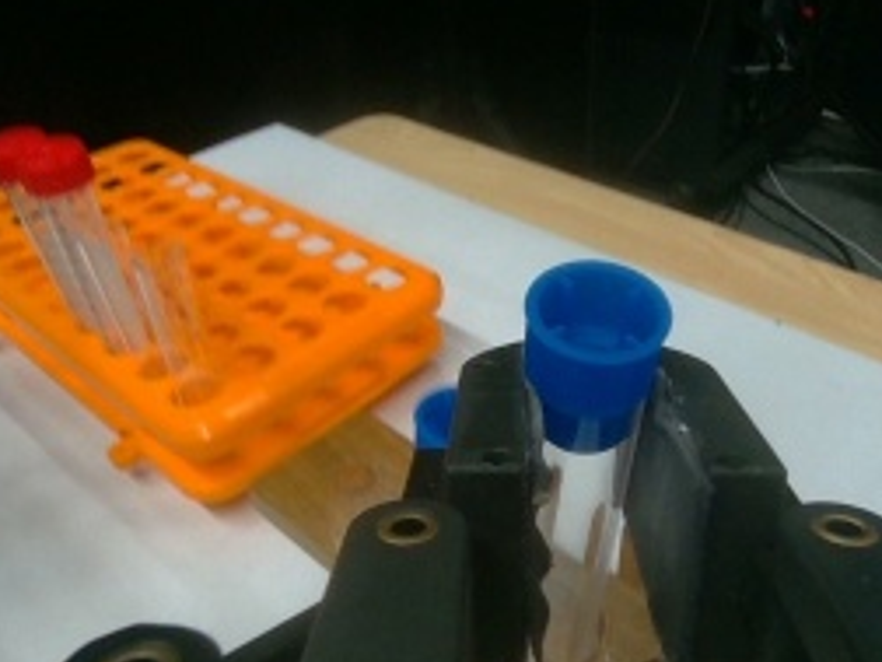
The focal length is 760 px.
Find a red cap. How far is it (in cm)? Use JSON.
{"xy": [57, 169], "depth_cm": 23.1}
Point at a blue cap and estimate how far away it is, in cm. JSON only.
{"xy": [596, 309], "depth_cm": 8.6}
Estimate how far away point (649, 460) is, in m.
0.088
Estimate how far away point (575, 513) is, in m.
0.093
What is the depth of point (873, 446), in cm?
29.4
